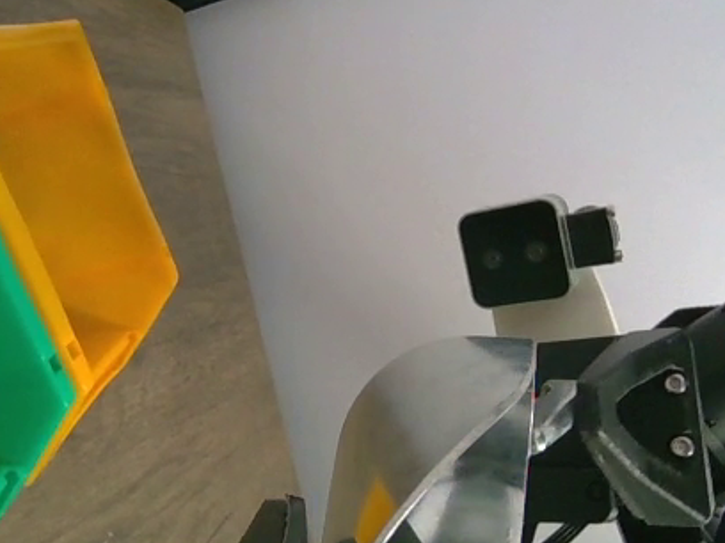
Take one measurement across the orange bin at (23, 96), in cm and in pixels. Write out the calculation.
True size ~ 18.2 cm
Edges: (9, 27), (106, 385)
Size in pixels = sqrt((106 - 9)**2 + (385 - 27)**2) = 371 px
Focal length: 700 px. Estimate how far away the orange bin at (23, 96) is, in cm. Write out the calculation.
Distance = focal length * true size / size in pixels = 700 * 18.2 / 371 = 34.3 cm
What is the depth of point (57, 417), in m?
0.267
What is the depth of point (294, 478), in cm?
71.9
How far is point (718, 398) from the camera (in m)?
0.252
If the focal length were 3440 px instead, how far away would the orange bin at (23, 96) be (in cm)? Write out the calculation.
Distance = focal length * true size / size in pixels = 3440 * 18.2 / 371 = 168.8 cm
